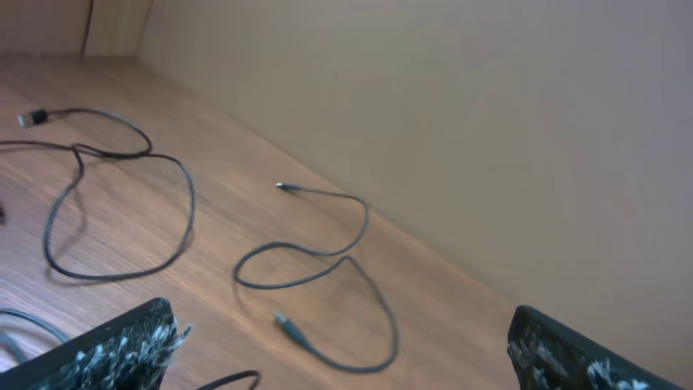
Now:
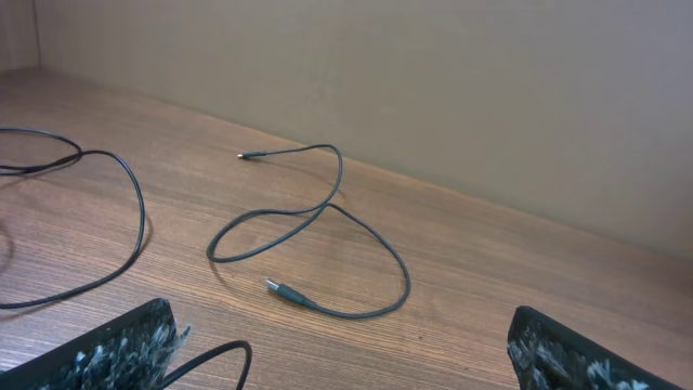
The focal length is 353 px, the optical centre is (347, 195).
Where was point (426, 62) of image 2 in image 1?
[466, 149]
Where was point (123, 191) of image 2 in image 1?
[177, 193]
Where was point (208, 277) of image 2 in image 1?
[228, 295]
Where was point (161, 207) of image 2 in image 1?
[204, 217]
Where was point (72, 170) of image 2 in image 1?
[140, 163]
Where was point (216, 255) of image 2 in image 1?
[239, 275]
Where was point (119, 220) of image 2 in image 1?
[168, 220]
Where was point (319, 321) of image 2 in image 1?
[311, 362]
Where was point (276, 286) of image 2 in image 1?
[283, 320]
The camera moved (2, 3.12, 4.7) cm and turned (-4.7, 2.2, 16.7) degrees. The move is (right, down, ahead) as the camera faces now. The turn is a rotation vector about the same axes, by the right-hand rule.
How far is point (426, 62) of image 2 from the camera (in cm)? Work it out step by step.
Match in image 1: (466, 149)
Lens distortion: small
Corrected for the turn = (466, 149) rotated by (4.7, -2.2, -16.7) degrees = (431, 90)
Shift in y = 90 − 62 = 28 px
Pixels from centre = 90 − 195 = -105 px
Depth = (focal length × move down − pixels from centre × move ahead) ÷ shift = (353 × 3.12 − (-105) × 4.7) ÷ 28 = (1101.36 − (-493.5)) ÷ 28 = 1594.86 ÷ 28 = 57.0 cm
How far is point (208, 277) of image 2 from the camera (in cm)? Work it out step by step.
Match in image 1: (228, 295)
Lens distortion: small
Corrected for the turn = (228, 295) rotated by (4.7, -2.2, -16.7) degrees = (245, 297)
Shift in x = 245 − 208 = 37 px
Pixels from centre = 245 − 347 = -102 px
Depth = (focal length × move right − pixels from centre × move ahead) ÷ shift = (353 × 2 − (-102) × 4.7) ÷ 37 = (706 − (-479.4)) ÷ 37 = 1185.4 ÷ 37 = 32.0 cm
